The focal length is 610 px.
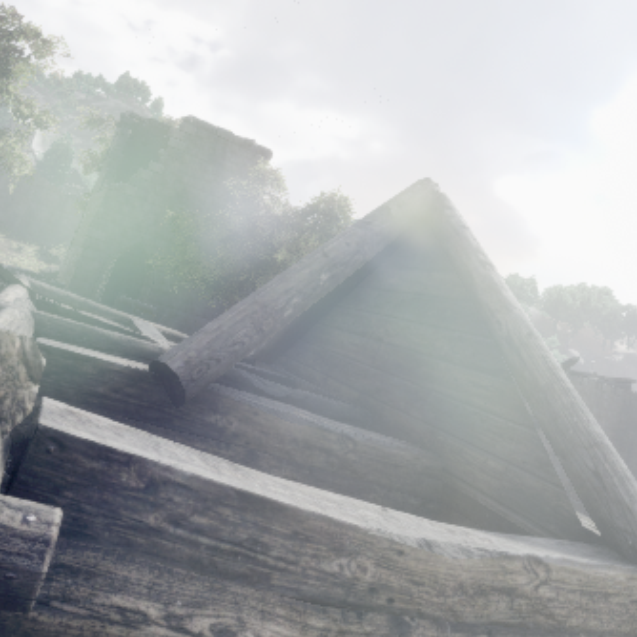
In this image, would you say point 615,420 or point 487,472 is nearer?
point 487,472

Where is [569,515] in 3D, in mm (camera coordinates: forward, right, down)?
(5074, 1974, 1489)

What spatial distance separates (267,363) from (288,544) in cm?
868

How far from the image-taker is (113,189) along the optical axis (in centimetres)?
2416

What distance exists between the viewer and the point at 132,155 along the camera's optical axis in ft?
96.8

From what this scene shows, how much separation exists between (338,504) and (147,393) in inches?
93.4

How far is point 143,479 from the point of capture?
2.93 metres

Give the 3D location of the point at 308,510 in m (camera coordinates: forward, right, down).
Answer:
(3.25, -0.04, 0.91)

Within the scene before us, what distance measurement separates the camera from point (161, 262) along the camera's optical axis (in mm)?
20005

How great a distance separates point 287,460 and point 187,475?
9.65ft

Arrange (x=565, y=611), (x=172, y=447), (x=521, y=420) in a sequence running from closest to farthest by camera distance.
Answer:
(x=172, y=447) → (x=565, y=611) → (x=521, y=420)

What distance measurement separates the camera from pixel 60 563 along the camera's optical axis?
9.20 ft

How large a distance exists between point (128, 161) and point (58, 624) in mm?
29383

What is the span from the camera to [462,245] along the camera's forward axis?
7233mm

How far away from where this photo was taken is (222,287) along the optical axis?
64.9ft

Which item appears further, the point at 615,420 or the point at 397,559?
the point at 615,420

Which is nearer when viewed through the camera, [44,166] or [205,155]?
[205,155]

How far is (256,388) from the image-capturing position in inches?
293

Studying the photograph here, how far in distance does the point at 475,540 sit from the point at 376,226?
13.7 feet

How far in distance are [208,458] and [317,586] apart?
814mm

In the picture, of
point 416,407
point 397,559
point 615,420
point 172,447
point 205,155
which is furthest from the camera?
point 615,420

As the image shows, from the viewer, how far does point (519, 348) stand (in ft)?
19.3

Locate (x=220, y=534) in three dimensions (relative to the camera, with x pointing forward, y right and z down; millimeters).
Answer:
(3090, -446, 963)
